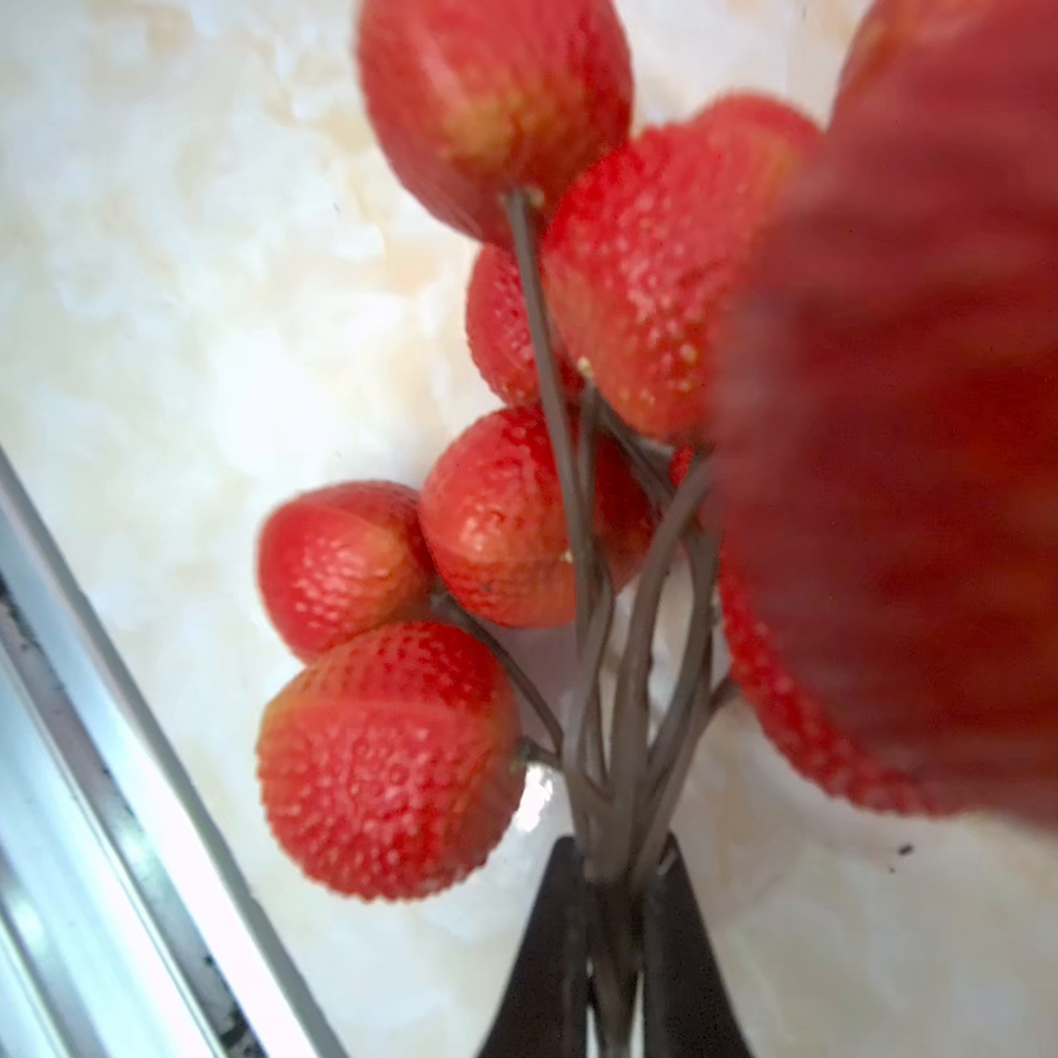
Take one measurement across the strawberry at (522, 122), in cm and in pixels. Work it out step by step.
Physical span ≈ 3.7 cm
Edge pixels: (370, 122), (629, 122)
Apparent span = 629 - 370 = 259 px
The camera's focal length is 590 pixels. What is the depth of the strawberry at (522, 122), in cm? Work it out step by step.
Depth = focal length × physical span / apparent span = 590 × 3.7 / 259 = 8.4 cm
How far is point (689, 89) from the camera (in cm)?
13.5
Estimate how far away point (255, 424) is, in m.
0.139
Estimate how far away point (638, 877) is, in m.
0.083
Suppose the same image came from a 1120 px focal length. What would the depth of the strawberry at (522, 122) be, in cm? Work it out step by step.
Depth = focal length × physical span / apparent span = 1120 × 3.7 / 259 = 16.0 cm
